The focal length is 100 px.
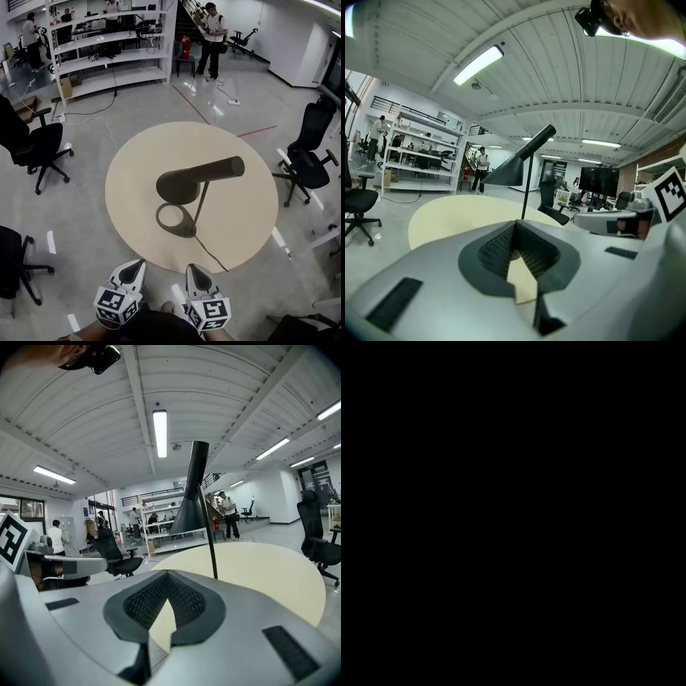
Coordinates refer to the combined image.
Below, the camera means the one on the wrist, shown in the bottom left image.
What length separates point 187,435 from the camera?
2036mm

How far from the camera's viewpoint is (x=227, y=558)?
2.225 ft

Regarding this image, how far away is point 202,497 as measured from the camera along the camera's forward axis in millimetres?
281

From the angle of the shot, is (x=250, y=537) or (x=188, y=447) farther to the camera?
(x=250, y=537)

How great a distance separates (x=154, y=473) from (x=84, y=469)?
2225mm

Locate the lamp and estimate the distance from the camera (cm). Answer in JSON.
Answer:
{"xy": [190, 507], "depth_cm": 31.3}

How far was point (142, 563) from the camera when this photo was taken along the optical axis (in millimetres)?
2676

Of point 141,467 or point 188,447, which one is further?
point 141,467

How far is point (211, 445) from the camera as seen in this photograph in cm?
251.8

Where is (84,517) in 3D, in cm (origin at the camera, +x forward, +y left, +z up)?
(439.3, 450.3, -8.2)

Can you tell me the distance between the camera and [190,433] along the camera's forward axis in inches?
78.89

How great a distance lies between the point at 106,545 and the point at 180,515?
185.9 cm

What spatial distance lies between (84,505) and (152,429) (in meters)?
5.29

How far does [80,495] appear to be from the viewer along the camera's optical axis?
3587 millimetres

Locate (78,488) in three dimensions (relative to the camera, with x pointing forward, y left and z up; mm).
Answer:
(3158, 3678, 1124)

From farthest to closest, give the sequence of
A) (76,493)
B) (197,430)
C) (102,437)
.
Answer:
(76,493)
(197,430)
(102,437)

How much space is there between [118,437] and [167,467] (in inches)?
81.29

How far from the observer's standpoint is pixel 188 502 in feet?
1.04
